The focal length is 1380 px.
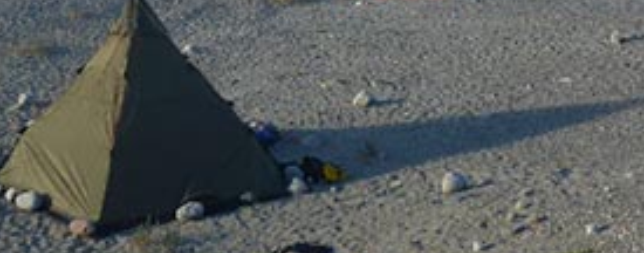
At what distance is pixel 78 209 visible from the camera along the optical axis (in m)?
13.3

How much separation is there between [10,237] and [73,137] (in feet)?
4.45

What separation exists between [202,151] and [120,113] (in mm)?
909

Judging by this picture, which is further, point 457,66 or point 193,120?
point 457,66

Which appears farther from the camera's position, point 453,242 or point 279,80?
point 279,80

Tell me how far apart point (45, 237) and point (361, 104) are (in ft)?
18.3

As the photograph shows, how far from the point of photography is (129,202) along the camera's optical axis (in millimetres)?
13380

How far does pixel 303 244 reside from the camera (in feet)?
41.3

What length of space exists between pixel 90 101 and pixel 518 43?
895 centimetres

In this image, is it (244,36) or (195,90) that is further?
(244,36)

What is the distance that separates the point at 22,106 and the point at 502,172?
6.47m

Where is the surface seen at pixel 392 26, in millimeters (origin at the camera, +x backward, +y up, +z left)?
(-22240, 1600, -1125)

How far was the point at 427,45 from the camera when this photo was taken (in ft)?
68.4

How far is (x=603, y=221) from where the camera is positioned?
12.6 metres

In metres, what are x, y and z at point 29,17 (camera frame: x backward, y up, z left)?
(-23.29, 1.85, 5.00)

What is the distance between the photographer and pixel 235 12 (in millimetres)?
23745

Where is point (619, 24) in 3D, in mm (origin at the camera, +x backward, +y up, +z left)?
(-22404, 1639, -4757)

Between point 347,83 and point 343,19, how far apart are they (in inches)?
175

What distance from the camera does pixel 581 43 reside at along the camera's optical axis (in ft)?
68.7

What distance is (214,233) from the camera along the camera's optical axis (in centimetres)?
1310

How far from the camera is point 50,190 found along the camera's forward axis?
13.7 meters
